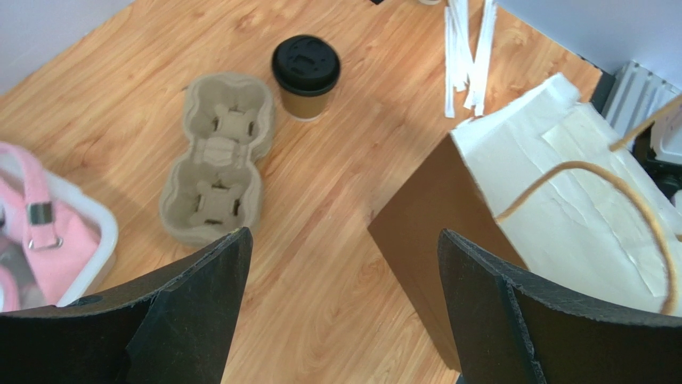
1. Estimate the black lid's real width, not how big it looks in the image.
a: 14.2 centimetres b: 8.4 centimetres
b
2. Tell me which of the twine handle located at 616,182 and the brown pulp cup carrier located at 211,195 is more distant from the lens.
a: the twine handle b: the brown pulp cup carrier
b
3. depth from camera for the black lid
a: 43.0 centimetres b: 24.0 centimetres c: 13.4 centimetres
a
